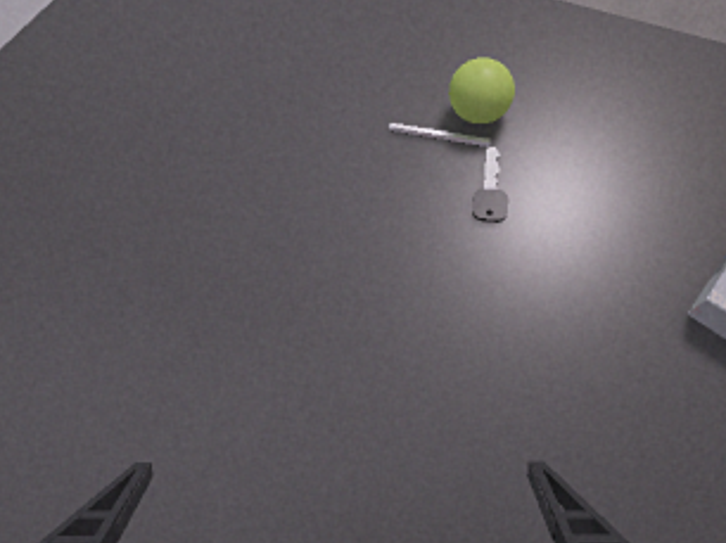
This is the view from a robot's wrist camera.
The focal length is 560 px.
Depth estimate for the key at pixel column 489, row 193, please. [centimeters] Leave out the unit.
34.8
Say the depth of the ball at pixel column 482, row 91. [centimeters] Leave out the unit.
33.8
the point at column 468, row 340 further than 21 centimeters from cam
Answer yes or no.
Yes
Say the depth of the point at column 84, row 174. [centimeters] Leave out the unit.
39.0
